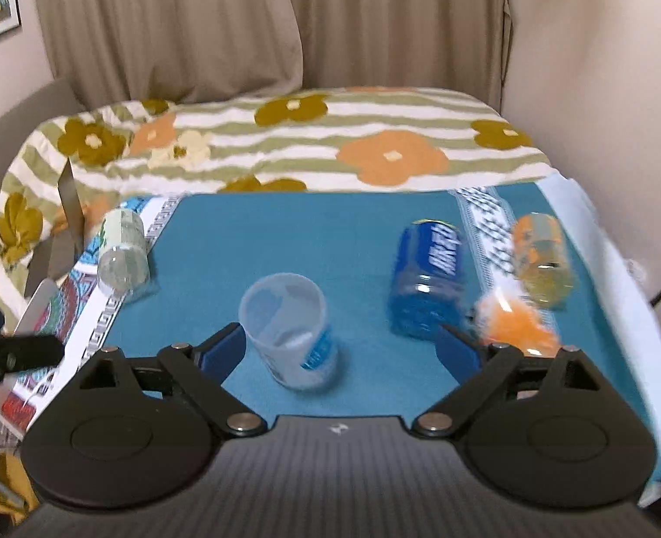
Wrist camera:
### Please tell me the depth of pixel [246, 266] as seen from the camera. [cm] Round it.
35cm.

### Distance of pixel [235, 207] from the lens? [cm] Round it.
42cm.

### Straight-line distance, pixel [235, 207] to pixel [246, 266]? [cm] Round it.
11cm.

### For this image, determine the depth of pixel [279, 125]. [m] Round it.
0.97m.

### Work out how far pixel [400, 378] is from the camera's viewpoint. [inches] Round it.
10in.

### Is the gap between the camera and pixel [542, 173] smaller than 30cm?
No.

